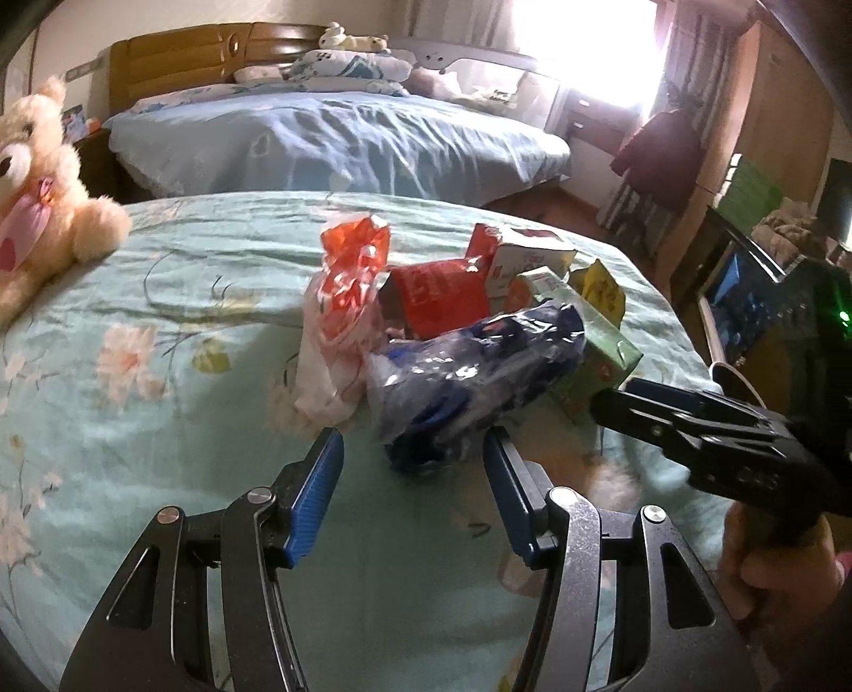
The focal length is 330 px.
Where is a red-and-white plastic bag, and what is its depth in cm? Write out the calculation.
Position in the image: (344, 325)
Edges: (304, 315), (383, 324)
Size in the image = √((383 - 304)² + (324 - 315)²) = 80 px
True size ≈ 3.7 cm
Distance = focal length × true size / size in the image = 330 × 3.7 / 80 = 15.3 cm
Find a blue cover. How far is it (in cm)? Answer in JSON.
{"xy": [267, 138], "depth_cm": 34.3}
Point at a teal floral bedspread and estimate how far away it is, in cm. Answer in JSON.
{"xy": [146, 376], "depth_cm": 13.8}
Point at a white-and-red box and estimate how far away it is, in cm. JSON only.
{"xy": [507, 250], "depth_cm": 20.7}
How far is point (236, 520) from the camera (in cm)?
6.4
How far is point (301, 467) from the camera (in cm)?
9.1
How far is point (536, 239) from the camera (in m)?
0.224
